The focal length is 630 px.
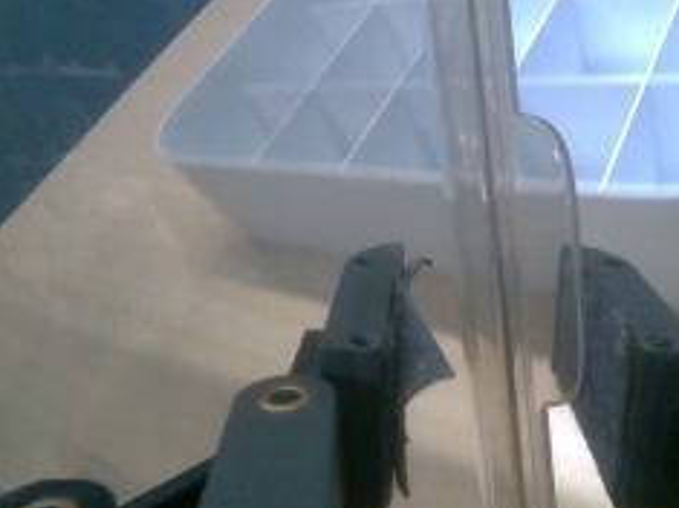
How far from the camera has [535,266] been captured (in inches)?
3.28

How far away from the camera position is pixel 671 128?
238 mm

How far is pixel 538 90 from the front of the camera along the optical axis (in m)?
0.27

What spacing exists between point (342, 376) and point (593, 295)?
0.04m

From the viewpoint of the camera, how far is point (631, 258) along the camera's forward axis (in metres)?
0.21

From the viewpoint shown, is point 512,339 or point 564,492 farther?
point 564,492

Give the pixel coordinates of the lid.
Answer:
(102, 194)

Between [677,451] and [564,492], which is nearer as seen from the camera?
[677,451]

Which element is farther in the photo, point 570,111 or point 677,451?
point 570,111

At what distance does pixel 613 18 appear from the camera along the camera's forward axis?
30.1 centimetres

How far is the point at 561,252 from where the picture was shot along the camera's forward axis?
8.4 cm

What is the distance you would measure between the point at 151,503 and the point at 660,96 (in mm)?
236

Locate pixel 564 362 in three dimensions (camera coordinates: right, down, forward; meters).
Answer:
(0.031, 0.015, 0.084)

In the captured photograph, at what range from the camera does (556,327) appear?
0.278ft

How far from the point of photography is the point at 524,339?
0.276 feet

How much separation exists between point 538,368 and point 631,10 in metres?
0.28

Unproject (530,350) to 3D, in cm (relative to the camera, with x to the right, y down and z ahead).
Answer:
(2.6, 1.3, 8.4)
